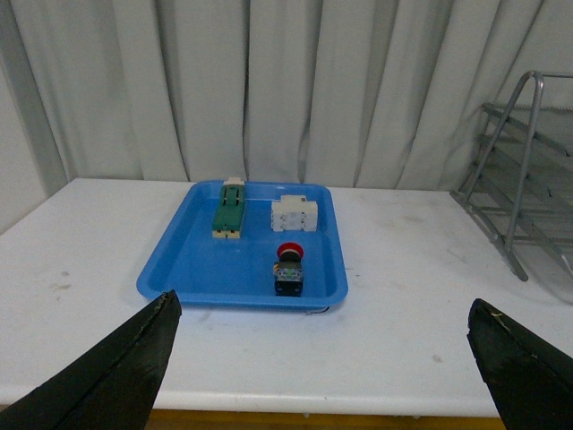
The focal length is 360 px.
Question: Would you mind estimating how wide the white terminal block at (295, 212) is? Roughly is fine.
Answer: About 7 centimeters, judging by the image.

